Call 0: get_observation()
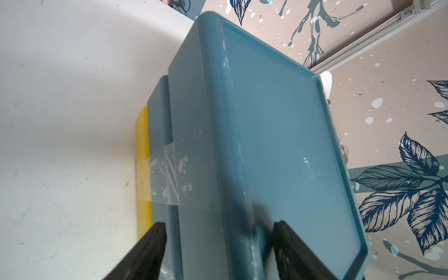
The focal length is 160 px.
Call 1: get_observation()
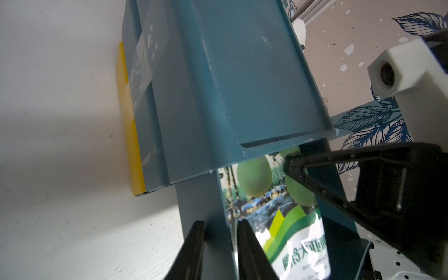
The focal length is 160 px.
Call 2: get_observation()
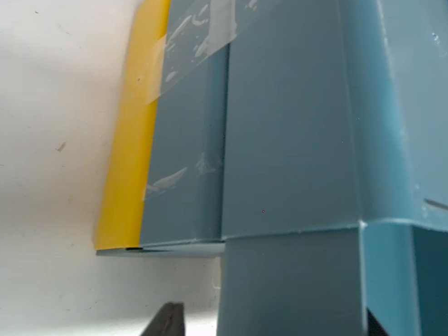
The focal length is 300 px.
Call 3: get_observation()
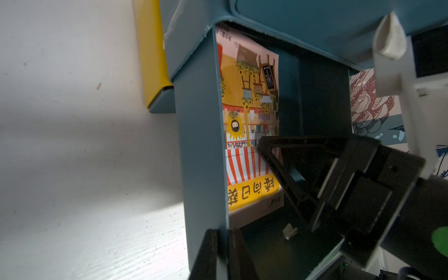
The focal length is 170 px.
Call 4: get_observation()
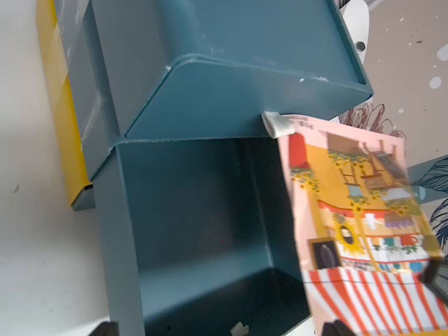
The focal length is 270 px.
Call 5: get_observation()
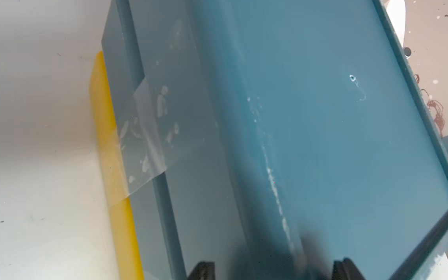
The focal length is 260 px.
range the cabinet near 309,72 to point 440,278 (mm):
665
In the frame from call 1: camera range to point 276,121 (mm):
119
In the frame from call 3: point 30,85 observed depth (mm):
142
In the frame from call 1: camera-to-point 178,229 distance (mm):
265
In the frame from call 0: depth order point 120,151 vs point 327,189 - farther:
point 120,151
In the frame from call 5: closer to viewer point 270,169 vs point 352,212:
point 270,169
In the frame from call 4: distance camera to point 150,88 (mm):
120
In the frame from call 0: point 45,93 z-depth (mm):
217
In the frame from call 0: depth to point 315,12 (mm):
550
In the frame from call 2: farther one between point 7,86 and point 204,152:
point 7,86
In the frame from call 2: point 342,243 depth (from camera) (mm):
81
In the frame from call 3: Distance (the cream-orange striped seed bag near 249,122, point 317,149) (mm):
66
